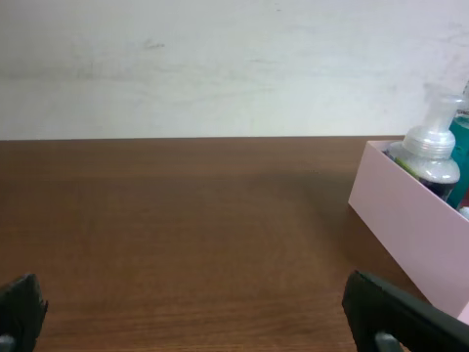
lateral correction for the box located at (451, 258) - Right
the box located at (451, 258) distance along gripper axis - 14.2 cm
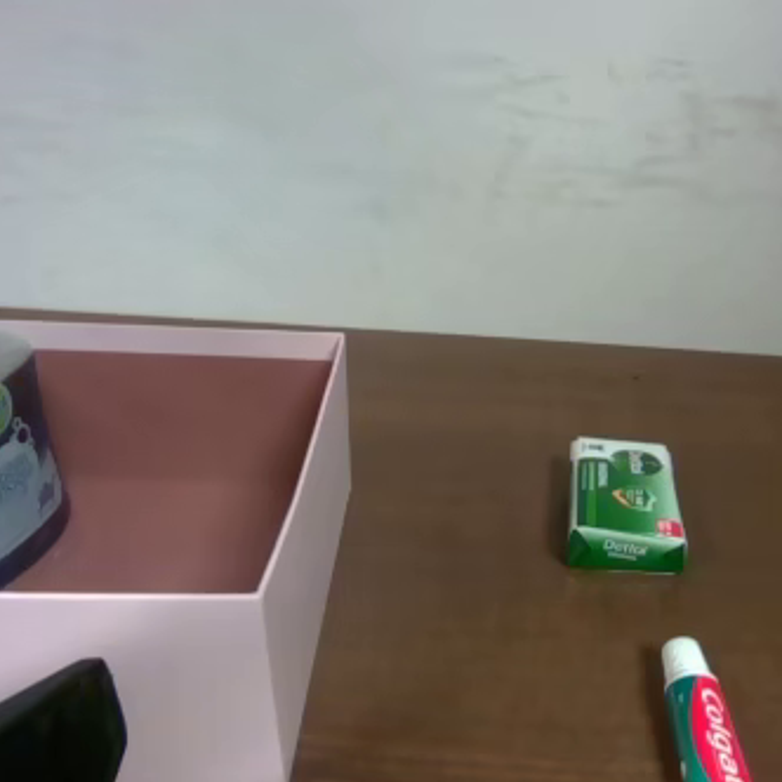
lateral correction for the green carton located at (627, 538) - Right
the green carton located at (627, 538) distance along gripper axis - 23.8 cm
